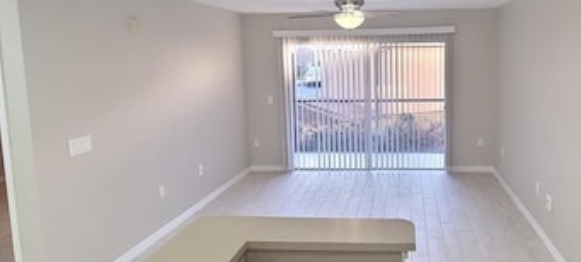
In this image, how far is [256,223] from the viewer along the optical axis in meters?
1.95

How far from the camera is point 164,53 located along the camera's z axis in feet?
14.9

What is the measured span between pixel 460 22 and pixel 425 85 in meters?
0.98

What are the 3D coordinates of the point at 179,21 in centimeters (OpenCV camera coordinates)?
(-106, -110, 481)

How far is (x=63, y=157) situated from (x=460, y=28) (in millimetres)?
4819

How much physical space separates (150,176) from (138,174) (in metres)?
0.20

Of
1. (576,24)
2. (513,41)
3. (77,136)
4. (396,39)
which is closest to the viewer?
(576,24)

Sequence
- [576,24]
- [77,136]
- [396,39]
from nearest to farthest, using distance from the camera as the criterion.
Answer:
[576,24], [77,136], [396,39]

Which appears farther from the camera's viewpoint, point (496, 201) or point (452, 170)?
point (452, 170)

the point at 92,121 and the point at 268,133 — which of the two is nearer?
the point at 92,121

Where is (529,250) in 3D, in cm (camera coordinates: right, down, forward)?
(201, 102, 360)

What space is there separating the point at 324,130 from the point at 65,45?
392 centimetres

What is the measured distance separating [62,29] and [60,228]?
1.31 m

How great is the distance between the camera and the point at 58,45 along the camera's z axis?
326 centimetres

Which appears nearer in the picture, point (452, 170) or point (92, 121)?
point (92, 121)

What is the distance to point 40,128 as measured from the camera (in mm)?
3138

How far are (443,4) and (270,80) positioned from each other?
2657 mm

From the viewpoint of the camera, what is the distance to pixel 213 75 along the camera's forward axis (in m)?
5.69

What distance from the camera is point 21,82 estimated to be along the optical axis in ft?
9.95

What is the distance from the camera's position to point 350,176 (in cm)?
629

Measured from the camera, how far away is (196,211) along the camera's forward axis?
17.0 feet

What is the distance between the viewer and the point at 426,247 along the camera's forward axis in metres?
3.80

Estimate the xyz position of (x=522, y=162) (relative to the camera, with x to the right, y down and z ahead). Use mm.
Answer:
(2464, 338, 4537)
